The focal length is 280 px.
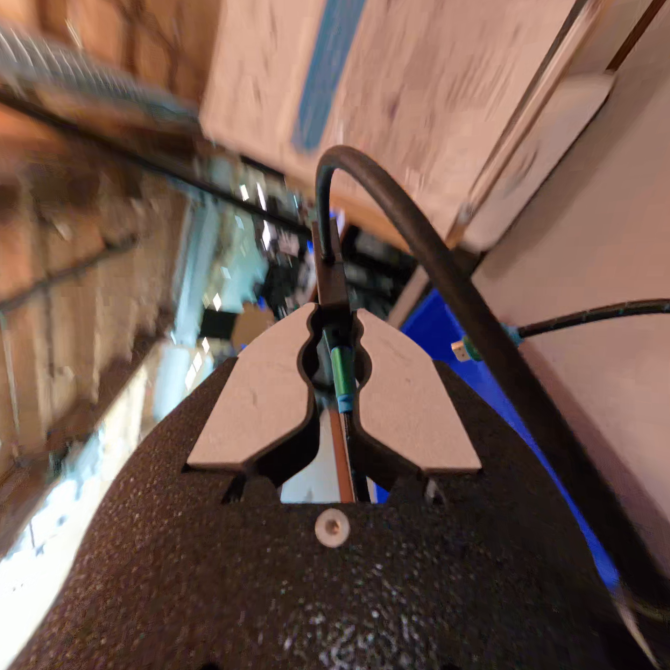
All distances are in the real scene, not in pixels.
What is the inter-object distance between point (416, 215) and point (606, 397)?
12.15 inches

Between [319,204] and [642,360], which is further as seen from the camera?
[642,360]

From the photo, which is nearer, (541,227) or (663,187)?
(663,187)

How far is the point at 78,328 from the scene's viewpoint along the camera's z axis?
450.9 cm

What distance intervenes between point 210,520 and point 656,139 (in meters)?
0.474

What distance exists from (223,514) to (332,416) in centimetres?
77.4

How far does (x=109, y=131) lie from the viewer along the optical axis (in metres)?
2.949

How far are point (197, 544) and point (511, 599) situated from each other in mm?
49

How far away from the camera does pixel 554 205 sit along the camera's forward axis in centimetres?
36.7

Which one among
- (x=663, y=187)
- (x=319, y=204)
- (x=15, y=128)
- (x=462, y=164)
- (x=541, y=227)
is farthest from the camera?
(x=15, y=128)

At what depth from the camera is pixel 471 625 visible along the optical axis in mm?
39

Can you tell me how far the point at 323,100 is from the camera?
384mm

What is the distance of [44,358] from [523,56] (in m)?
5.653

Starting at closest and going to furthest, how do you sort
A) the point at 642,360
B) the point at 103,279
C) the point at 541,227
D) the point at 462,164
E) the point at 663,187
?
the point at 642,360
the point at 663,187
the point at 462,164
the point at 541,227
the point at 103,279

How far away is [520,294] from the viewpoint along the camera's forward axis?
1.223 ft

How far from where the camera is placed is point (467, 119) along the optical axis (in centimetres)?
33.7

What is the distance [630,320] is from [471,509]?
319 mm

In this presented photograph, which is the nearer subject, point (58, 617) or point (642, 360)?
point (58, 617)

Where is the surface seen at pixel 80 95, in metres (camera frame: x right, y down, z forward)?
(-1.964, -1.844, 2.170)

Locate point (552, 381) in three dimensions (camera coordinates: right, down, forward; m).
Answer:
(0.234, 0.050, 0.303)

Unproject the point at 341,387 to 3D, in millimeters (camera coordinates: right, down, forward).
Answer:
(3, 23, 124)

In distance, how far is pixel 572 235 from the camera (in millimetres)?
331

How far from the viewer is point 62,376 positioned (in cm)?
448.2
